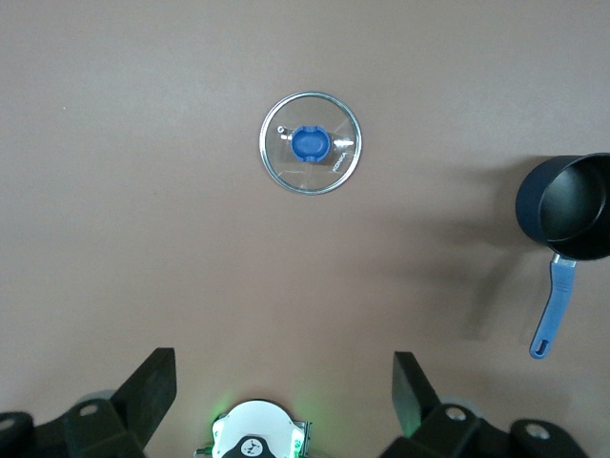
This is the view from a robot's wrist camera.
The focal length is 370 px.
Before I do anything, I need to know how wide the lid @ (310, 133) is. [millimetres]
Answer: about 171 mm
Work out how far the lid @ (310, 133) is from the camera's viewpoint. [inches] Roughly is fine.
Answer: about 23 in
